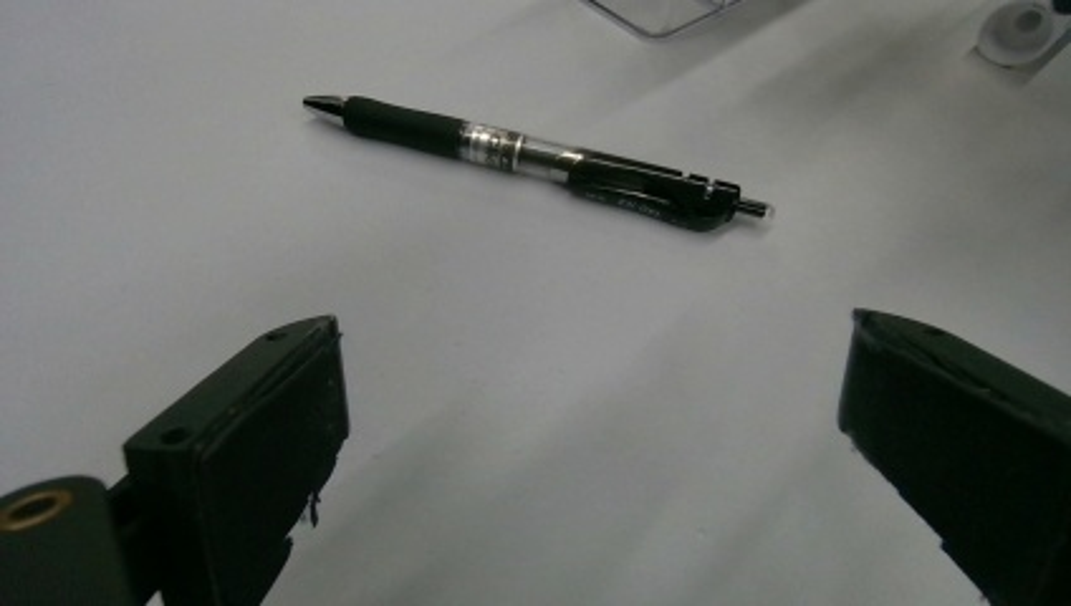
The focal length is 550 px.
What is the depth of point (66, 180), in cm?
16.3
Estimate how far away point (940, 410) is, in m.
0.069
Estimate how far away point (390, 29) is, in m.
0.215
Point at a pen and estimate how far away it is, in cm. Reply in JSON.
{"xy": [690, 200], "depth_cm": 16.0}
